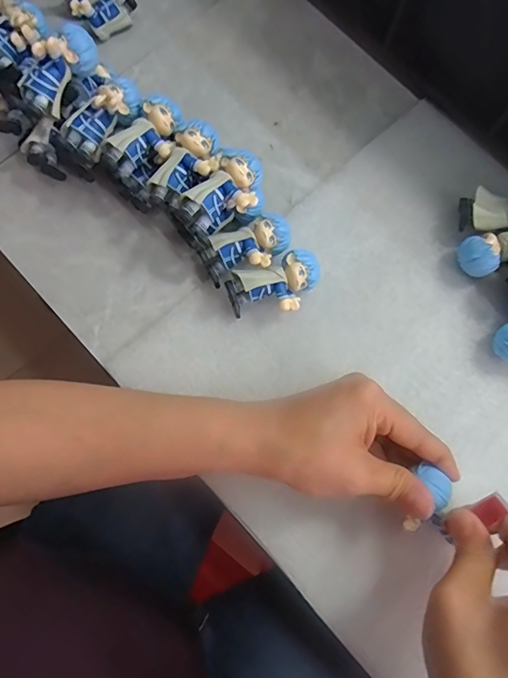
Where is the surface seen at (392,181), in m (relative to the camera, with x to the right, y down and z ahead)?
(0.102, -0.115, 0.334)

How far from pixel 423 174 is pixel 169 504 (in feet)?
1.247

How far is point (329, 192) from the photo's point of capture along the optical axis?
33.3 centimetres

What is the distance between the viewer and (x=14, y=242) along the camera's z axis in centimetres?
32.1

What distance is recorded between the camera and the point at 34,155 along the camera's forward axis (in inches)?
12.12

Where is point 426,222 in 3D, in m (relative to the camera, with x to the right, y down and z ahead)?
(0.124, -0.084, 0.329)

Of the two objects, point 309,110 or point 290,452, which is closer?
point 290,452

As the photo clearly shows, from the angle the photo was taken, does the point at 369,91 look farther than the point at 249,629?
No

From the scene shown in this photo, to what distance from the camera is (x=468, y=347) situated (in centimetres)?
31.1

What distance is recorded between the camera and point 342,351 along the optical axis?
1.010 feet

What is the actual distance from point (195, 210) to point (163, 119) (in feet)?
0.222

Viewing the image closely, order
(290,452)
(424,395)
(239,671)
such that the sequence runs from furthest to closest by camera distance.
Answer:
1. (239,671)
2. (424,395)
3. (290,452)

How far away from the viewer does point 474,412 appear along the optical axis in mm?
303

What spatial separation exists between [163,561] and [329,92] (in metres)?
0.439

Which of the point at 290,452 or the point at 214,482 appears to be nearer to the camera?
the point at 290,452

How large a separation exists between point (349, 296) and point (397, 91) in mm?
173

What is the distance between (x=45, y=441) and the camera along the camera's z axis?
238mm

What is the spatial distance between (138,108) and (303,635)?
49.3 cm

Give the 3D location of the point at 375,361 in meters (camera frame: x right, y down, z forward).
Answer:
(0.082, 0.015, 0.306)

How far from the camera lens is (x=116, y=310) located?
31.5 centimetres

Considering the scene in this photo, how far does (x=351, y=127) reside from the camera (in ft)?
1.148

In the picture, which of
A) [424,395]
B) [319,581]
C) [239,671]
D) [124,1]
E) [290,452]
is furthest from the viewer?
[239,671]

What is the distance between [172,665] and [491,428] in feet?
0.865
